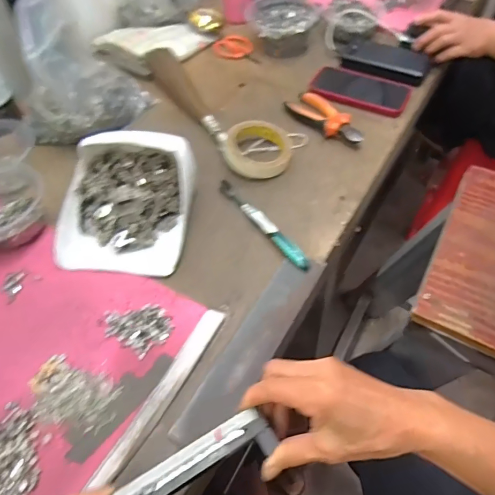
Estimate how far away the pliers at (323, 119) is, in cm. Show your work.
Edge pixels: (286, 101), (357, 146)
Actual span across the line of sight ~ 13.4 cm
Span in the image = sqrt((357 - 286)**2 + (146 - 101)**2) = 84 px
Focal length ~ 410 px
Distance = focal length * actual span / span in the image = 410 * 13.4 / 84 = 65.4 cm
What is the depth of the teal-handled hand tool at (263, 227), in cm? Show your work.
Edge pixels: (220, 183), (309, 268)
Actual span across the line of sight ~ 16.0 cm
Span in the image = sqrt((309 - 220)**2 + (268 - 183)**2) = 123 px
Distance = focal length * actual span / span in the image = 410 * 16.0 / 123 = 53.3 cm
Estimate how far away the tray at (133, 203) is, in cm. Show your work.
Edge pixels: (126, 130), (126, 273)
Actual span across the line of sight ~ 17.8 cm
Span in the image = 273 - 130 = 143 px
Distance = focal length * actual span / span in the image = 410 * 17.8 / 143 = 51.0 cm
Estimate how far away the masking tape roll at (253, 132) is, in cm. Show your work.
Edge pixels: (220, 148), (292, 148)
Actual span across the line of sight ~ 10.5 cm
Span in the image = 292 - 220 = 72 px
Distance = focal length * actual span / span in the image = 410 * 10.5 / 72 = 59.8 cm
